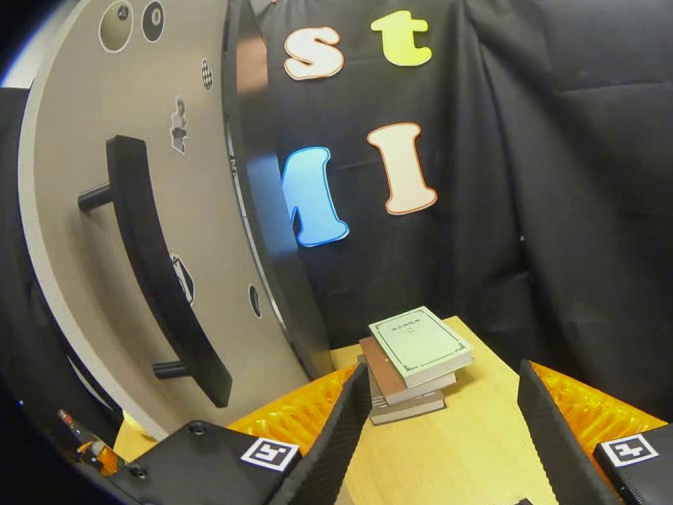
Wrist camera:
Weighing the spot at (x=564, y=432) against the spot at (x=435, y=83) for camera distance, the nearer is the spot at (x=564, y=432).
The spot at (x=219, y=133) is at a depth of 364mm.
The spot at (x=365, y=286) and the spot at (x=435, y=83) are 772mm apart.
